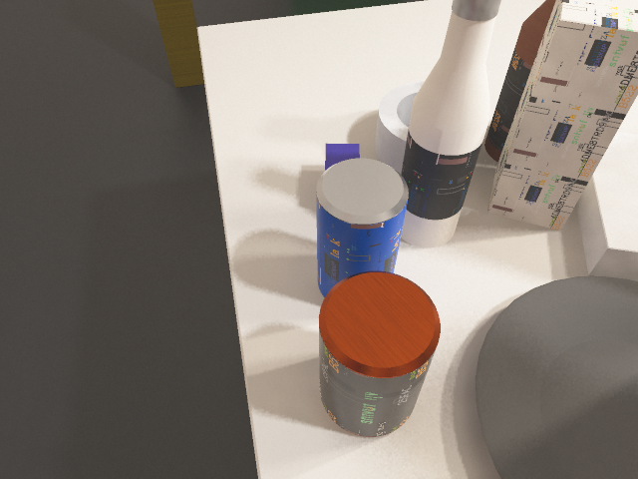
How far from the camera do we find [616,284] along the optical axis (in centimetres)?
42.6

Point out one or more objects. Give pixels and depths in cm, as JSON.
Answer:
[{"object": "can", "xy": [375, 350], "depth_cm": 29.0}]

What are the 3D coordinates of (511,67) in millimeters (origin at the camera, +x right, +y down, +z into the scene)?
(186, -166, 486)

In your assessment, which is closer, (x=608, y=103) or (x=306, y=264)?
(x=608, y=103)

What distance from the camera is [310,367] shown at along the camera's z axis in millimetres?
402

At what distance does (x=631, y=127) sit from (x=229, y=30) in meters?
0.545

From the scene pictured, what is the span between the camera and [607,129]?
0.397m

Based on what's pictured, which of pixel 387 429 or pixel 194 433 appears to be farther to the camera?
pixel 194 433

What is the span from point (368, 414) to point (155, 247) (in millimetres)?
1030

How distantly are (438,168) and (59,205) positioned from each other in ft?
4.059

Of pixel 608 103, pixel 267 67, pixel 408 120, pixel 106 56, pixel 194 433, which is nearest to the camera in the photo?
pixel 608 103

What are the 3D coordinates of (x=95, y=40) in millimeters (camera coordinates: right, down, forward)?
(-837, -744, 1884)

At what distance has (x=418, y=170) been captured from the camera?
0.413 meters

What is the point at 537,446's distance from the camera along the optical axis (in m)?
0.355

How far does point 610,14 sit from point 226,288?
96.5cm

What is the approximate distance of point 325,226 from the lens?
0.363 m

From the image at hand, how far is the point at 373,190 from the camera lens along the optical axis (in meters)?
0.356

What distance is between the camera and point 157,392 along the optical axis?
1.020 metres
